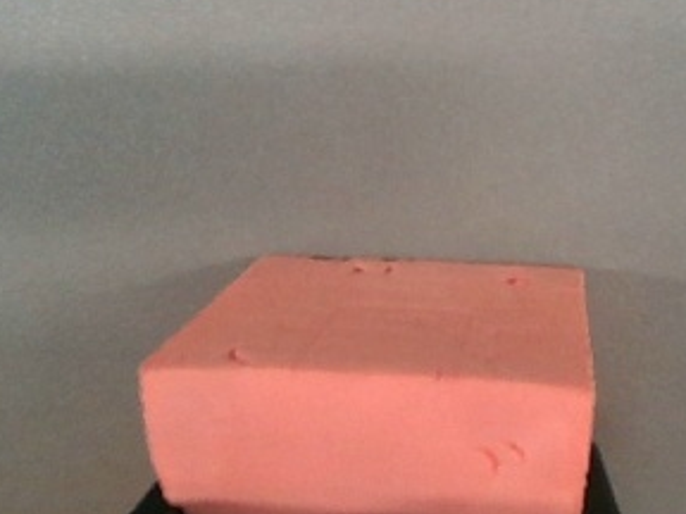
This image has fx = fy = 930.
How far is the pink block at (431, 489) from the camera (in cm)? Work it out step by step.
Real size ≈ 5.9 cm
Endpoints: (164, 492), (581, 488)
Apparent size = √((581 - 164)² + (492 - 488)²) = 417 px
Distance from the camera = focal length × real size / apparent size = 930 × 5.9 / 417 = 13.2 cm
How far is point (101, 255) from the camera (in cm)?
18.3
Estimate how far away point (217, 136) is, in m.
0.18
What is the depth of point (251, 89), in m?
0.17
